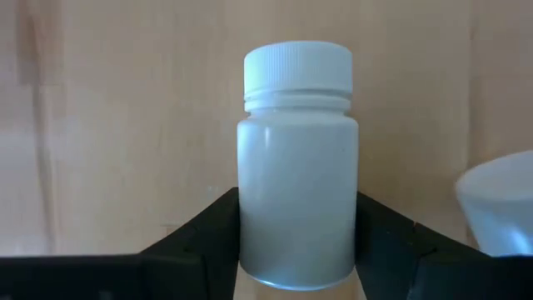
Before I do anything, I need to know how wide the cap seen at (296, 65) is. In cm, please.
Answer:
1.4 cm
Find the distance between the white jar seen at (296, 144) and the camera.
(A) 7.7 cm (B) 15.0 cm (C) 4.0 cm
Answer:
(A) 7.7 cm
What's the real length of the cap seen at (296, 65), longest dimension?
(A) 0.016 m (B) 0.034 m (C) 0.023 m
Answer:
(B) 0.034 m
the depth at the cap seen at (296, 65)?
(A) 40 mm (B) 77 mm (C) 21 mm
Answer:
(B) 77 mm
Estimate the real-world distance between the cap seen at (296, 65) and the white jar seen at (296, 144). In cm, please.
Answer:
2.3 cm
